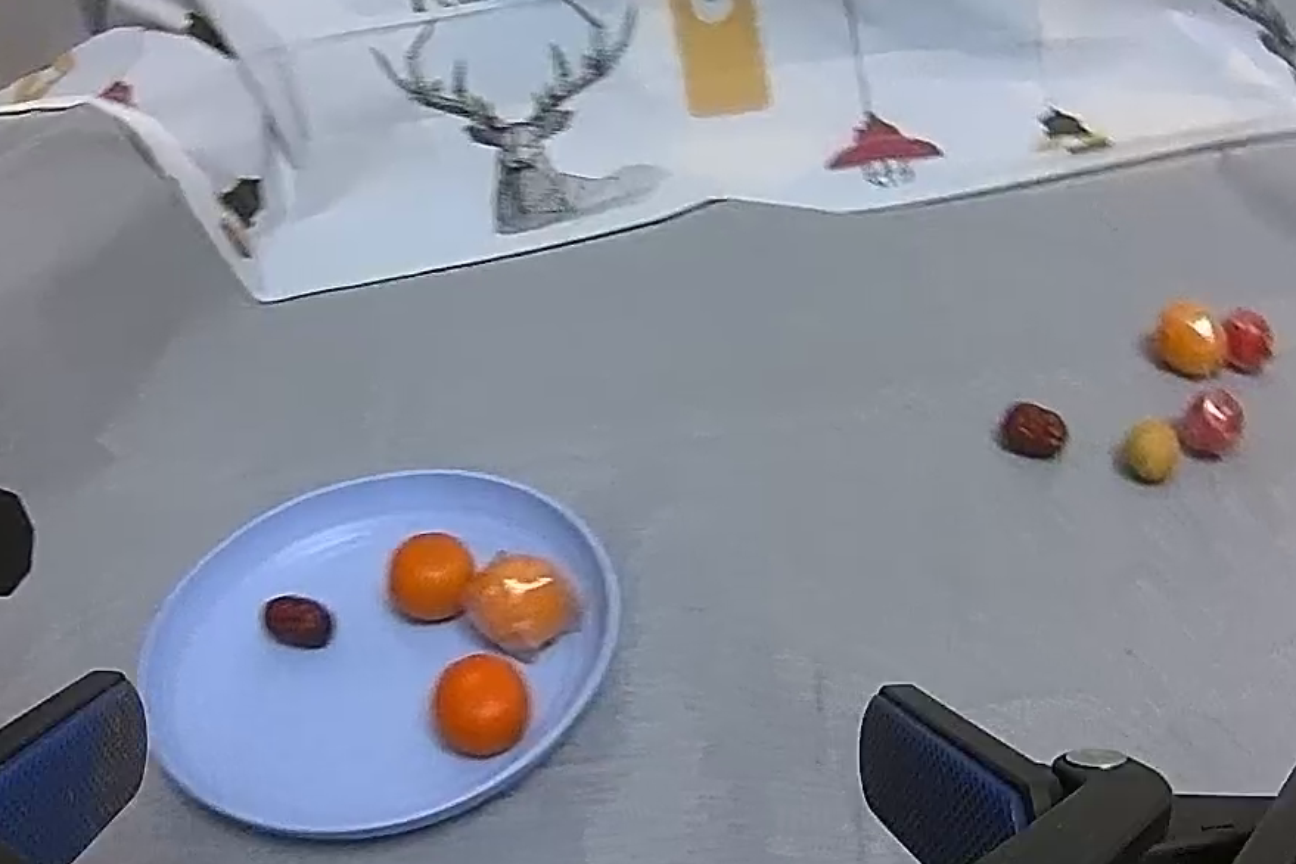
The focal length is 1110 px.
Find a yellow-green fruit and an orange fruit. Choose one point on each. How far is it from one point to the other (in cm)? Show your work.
Yellow-green fruit: pixel (1149, 454), depth ≈ 41.8 cm
Orange fruit: pixel (478, 701), depth ≈ 38.7 cm
Difference across the image ≈ 29.9 cm
Depth difference = 41.8 - 38.7 = 3.1 cm
Total distance = √(difference across the image² + depth difference²) = √(29.9² + 3.1²) = 30.1 cm
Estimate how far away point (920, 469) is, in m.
0.466
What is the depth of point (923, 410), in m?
0.499
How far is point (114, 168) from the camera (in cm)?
63.7
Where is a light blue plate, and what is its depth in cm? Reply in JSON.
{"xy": [289, 740], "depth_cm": 41.4}
